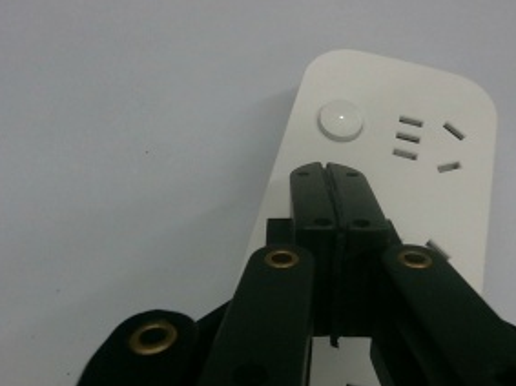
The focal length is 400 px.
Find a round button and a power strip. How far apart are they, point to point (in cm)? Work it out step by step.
Round button: at (340, 121), depth ≈ 13.1 cm
Power strip: at (392, 119), depth ≈ 13.4 cm
Gap in the image plane ≈ 1.8 cm
Depth gap = 13.4 - 13.1 = 0.3 cm
Total distance = √(gap in the image plane² + depth gap²) = √(1.8² + 0.3²) = 1.8 cm
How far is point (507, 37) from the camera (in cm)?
18.8
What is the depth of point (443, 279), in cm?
7.1
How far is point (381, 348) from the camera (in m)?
0.079
